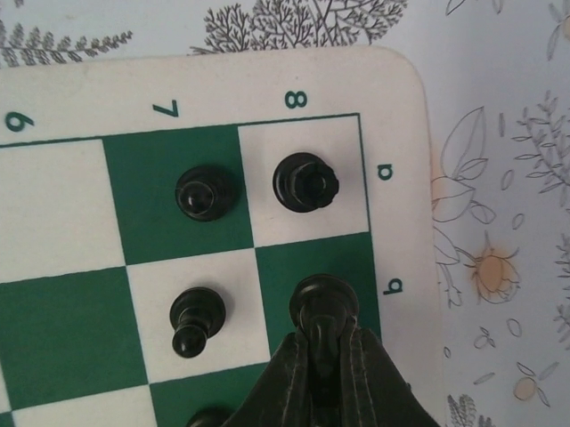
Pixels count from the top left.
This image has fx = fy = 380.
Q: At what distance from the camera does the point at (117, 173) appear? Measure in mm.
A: 112 millimeters
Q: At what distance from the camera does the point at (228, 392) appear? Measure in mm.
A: 122 millimeters
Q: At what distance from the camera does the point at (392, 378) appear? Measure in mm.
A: 66 millimeters
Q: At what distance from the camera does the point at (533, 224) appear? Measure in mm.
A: 128 millimeters
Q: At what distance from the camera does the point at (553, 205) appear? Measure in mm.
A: 128 millimeters
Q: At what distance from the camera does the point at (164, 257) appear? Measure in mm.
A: 116 millimeters
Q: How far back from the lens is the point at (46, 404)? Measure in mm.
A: 117 millimeters
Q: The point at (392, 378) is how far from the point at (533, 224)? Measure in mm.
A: 97 millimeters
